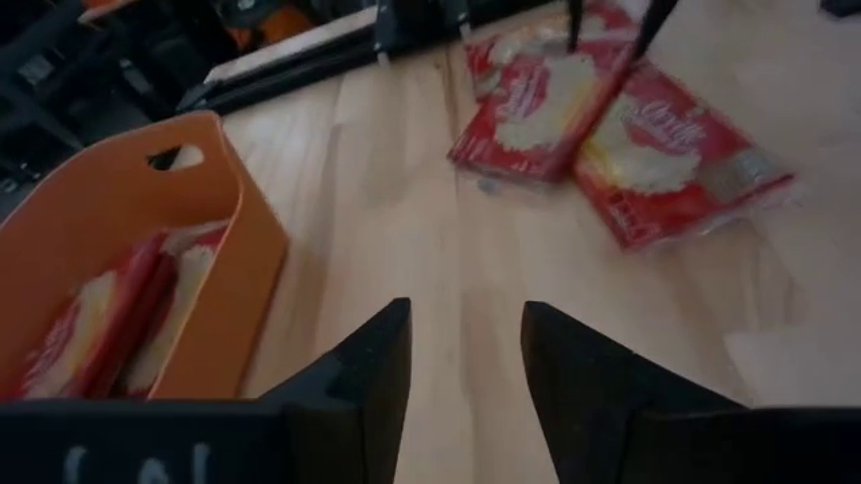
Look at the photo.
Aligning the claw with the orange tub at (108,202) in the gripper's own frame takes 11.7 inches left and 1.5 inches down.
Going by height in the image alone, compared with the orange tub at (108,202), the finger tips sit lower.
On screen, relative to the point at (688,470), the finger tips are higher.
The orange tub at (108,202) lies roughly 15.9 inches from the fingertips.
